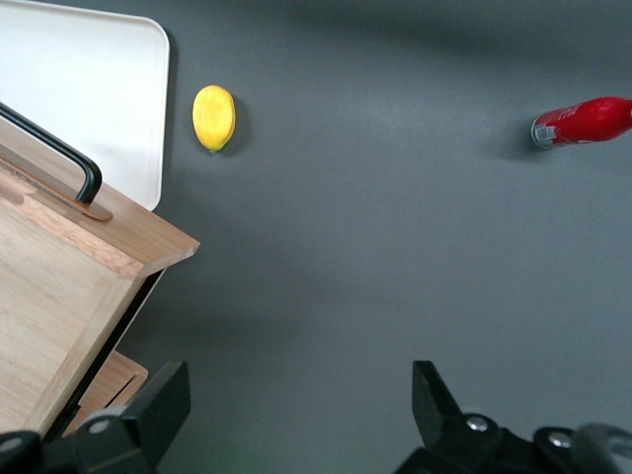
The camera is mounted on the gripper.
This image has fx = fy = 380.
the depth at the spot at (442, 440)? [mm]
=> 88
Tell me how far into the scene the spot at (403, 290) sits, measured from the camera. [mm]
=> 588
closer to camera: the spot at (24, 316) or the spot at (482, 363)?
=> spot at (24, 316)
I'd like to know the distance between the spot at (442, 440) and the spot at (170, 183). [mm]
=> 539
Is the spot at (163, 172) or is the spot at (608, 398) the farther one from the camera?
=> spot at (608, 398)
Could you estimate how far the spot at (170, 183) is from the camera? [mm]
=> 550
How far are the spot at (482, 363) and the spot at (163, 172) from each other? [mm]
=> 577
